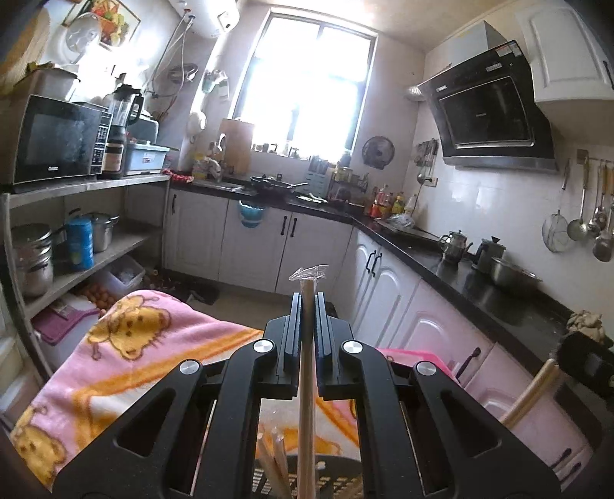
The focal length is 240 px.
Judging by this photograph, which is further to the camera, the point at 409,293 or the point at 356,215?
the point at 356,215

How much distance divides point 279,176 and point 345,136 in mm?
722

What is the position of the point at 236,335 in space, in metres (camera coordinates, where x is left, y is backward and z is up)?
(0.149, -0.461, -0.192)

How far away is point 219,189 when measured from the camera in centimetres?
139.1

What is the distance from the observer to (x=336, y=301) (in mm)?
1605

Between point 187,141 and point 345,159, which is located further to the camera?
point 345,159

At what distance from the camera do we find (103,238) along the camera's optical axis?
80.9cm

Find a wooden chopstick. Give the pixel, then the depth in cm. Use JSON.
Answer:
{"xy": [307, 402], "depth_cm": 9.2}

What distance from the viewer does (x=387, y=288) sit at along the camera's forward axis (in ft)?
3.225

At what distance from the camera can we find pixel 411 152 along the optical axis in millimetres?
1928

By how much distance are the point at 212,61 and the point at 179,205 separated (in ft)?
4.044

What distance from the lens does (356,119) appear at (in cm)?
194.0

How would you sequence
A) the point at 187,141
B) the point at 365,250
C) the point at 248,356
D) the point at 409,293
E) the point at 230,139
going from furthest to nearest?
1. the point at 230,139
2. the point at 187,141
3. the point at 365,250
4. the point at 409,293
5. the point at 248,356

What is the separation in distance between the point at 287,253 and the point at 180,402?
4.940 feet

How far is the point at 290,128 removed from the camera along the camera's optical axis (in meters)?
1.918

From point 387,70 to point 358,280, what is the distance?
1999 millimetres

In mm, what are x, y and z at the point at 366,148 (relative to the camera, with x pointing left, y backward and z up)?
(-524, -1901, 842)

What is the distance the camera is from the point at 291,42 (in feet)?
5.560
